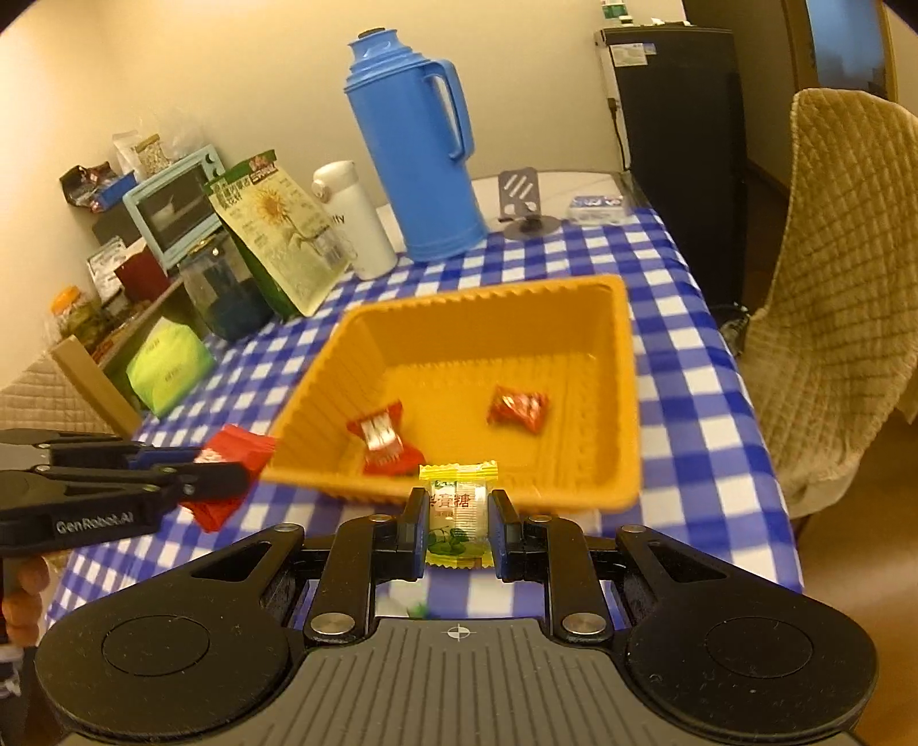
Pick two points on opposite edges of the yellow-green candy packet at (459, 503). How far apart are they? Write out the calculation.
Physical size ~ 3.6 cm
Endpoints: (457, 463), (464, 569)
Size in the image = sqrt((464 - 457)**2 + (569 - 463)**2) = 106 px
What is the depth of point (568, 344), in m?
0.371
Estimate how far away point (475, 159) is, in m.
1.135
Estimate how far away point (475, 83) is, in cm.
96.6
